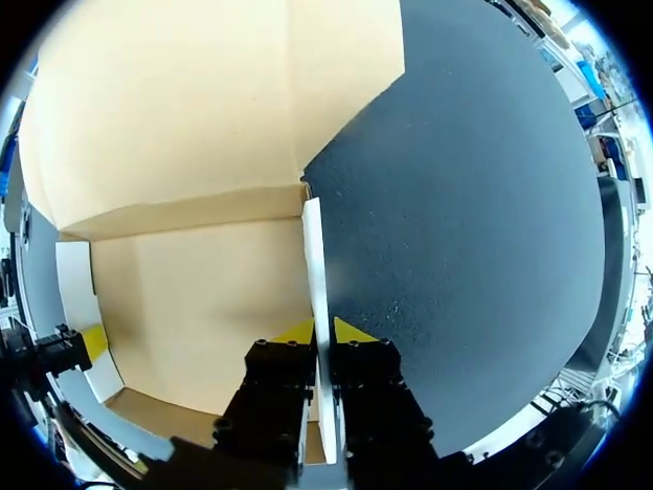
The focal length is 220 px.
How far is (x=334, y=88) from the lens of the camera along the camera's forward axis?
11.6 cm

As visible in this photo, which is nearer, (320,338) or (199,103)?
(320,338)

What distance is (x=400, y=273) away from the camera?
4.66 inches

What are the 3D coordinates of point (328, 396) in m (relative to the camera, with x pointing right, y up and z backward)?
(0.001, -0.072, -0.087)

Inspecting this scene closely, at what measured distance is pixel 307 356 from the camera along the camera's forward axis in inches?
2.90

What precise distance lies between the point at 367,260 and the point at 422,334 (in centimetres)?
6.0

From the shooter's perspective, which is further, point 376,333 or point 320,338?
point 376,333

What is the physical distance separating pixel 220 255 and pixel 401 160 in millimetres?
119

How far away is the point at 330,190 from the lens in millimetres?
117

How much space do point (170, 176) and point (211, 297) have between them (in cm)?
8.4

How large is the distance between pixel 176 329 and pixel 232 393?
5.7 cm

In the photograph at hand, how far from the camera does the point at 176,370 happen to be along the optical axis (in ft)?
0.373

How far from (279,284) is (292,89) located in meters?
0.121

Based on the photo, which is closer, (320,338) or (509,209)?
(320,338)

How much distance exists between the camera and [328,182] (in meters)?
0.117

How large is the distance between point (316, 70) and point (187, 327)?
189 millimetres

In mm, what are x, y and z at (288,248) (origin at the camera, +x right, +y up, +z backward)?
(-21, -2, -118)

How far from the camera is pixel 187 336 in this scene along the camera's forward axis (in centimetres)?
11.4

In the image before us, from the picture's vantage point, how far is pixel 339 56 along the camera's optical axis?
116 mm

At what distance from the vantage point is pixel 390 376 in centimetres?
6.4

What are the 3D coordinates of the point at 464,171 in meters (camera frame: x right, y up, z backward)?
(0.091, 0.049, -0.120)
